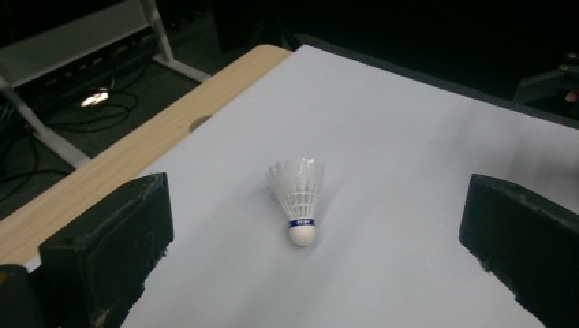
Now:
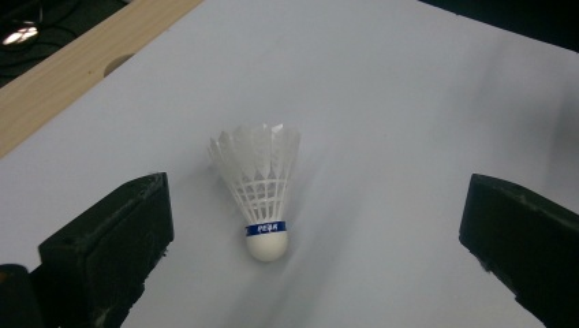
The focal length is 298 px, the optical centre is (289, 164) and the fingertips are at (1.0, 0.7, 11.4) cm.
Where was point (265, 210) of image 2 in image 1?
[302, 211]
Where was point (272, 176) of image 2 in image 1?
[307, 190]
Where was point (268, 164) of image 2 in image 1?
[304, 182]
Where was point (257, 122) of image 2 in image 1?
[299, 157]
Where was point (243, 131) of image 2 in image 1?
[290, 162]
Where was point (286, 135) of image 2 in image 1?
[316, 165]
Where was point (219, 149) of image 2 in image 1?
[274, 173]
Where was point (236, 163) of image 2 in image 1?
[285, 181]
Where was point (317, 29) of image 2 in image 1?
[339, 99]
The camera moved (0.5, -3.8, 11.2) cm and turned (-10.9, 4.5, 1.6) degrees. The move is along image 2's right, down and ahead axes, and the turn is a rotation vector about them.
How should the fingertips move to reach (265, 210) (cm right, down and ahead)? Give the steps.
In image 1: (302, 211)
Lens distortion: small
With the camera's turn undone = (302, 211) rotated by (10.9, -4.5, -1.6) degrees = (279, 154)
Disparity in y = 154 - 210 = -56 px
Pixels from centre = 154 - 164 = -10 px
Depth = (focal length * move down - pixels from centre * move ahead) / disparity = (298 * (-3.8) - (-10) * 11.2) / (-56) = (-1132.4 - (-112)) / (-56) = -1020.4 / (-56) = 18.2 cm
Right of the camera = (x - centre x) * depth / focal length = (265 - 289) * 18.2 / 298 = -1.5 cm
Down from the camera = (y - centre y) * depth / focal length = (210 - 164) * 18.2 / 298 = 2.8 cm
Offset = (right, down, depth) - fingertips = (-1.5, 2.8, 18.2) - (1.0, 0.7, 11.4) = (-2.5, 2.1, 6.8) cm
If I closed now, would that point be between the fingertips? no
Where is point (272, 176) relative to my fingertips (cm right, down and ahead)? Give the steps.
In image 1: (307, 190)
Lens distortion: small
With the camera's turn undone = (307, 190) rotated by (10.9, -4.5, -1.6) degrees = (283, 133)
Disparity in y = 133 - 176 = -43 px
Pixels from centre = 133 - 164 = -31 px
Depth = (focal length * move down - pixels from centre * move ahead) / disparity = (298 * (-3.8) - (-31) * 11.2) / (-43) = (-1132.4 - (-347.2)) / (-43) = -785.2 / (-43) = 18.3 cm
Right of the camera = (x - centre x) * depth / focal length = (272 - 289) * 18.3 / 298 = -1.0 cm
Down from the camera = (y - centre y) * depth / focal length = (176 - 164) * 18.3 / 298 = 0.7 cm
Offset = (right, down, depth) - fingertips = (-1.0, 0.7, 18.3) - (1.0, 0.7, 11.4) = (-2.0, 0.0, 6.9) cm
If I closed now, would that point be between the fingertips? no
